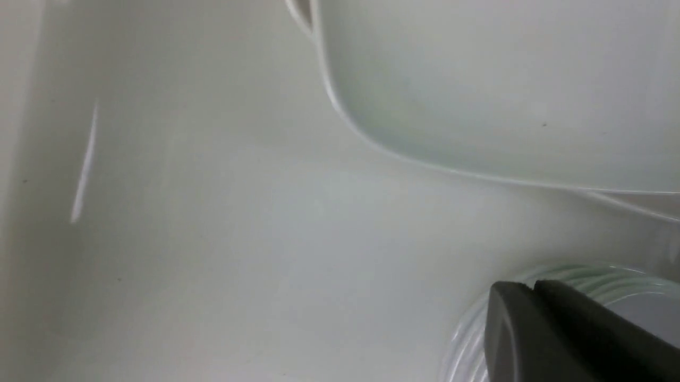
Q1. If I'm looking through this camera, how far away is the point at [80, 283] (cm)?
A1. About 19.5 centimeters

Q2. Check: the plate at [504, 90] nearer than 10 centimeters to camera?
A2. No

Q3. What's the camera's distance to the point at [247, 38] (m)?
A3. About 0.195 meters

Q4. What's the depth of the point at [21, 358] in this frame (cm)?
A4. About 19.5 centimeters

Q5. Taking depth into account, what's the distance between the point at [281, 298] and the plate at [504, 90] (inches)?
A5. About 5.1 inches

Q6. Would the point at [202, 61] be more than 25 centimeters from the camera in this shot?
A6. No

